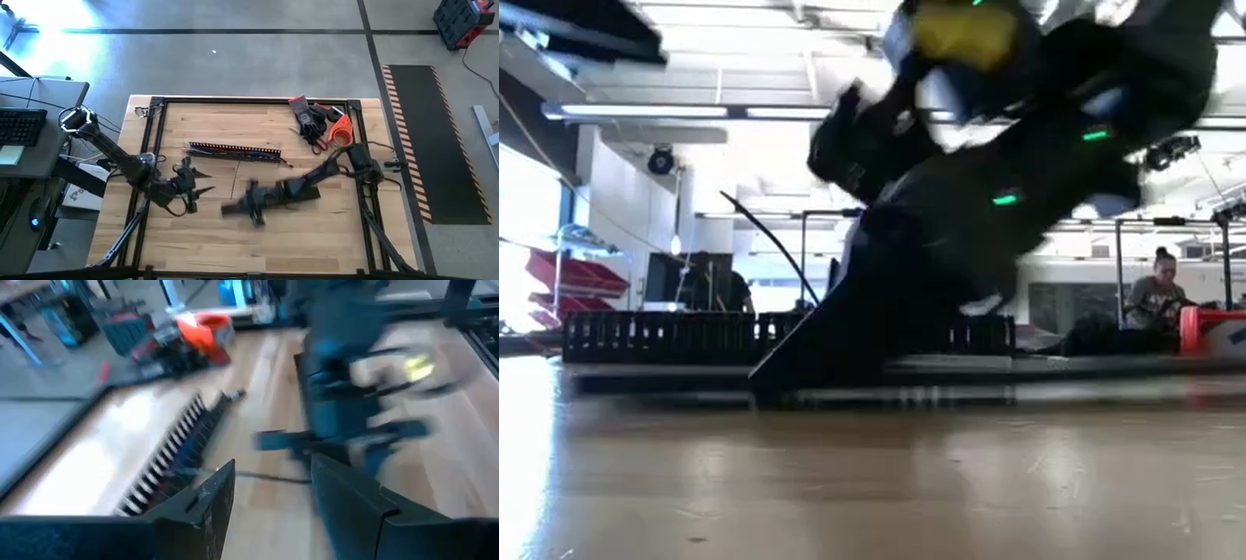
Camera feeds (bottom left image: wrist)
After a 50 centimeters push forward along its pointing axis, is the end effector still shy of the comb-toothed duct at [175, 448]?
no

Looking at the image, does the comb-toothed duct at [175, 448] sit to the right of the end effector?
no

